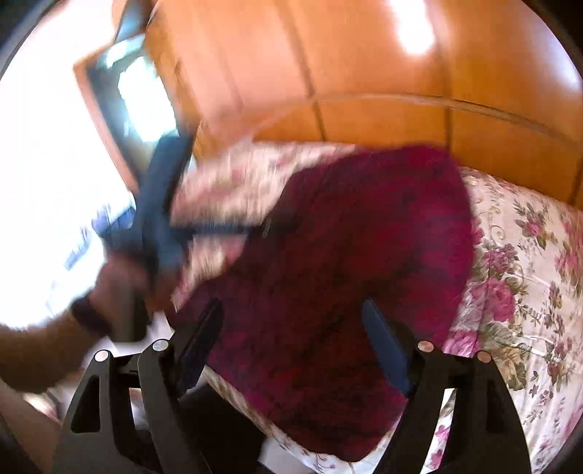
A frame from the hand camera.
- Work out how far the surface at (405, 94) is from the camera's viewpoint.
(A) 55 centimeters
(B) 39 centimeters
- (B)
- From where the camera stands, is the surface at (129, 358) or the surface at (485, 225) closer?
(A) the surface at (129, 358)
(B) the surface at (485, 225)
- (A)
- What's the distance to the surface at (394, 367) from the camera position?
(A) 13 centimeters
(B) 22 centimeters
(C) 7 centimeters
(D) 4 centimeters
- (C)
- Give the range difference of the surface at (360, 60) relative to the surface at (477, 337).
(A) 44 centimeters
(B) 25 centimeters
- (B)
